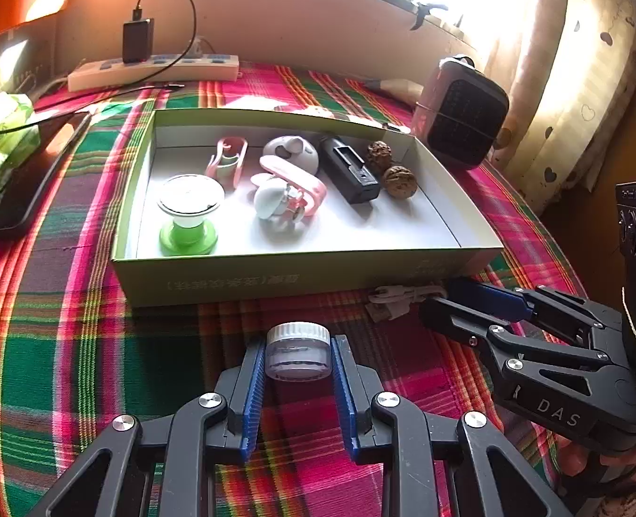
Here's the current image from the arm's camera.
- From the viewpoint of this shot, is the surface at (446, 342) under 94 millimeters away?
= no
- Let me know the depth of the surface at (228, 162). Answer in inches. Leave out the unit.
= 7.3
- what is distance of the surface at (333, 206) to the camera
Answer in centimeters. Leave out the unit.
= 20.5
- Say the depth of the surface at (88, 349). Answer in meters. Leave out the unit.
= 0.097
